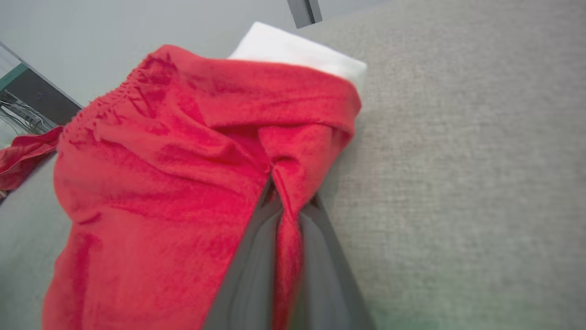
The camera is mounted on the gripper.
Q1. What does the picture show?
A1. A gripper with dark fingers holds a piece of red fabric over a grey surface, with something white behind the fabric.

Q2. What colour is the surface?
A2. Grey.

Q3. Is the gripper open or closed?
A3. It is closed on the fabric.

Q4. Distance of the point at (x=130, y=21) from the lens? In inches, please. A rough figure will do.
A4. 23

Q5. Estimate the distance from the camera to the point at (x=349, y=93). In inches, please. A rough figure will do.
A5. 3

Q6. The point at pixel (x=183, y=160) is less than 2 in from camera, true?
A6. No.

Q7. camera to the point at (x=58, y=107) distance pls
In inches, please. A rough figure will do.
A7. 57

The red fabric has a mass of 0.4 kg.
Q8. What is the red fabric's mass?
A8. 0.4 kg.

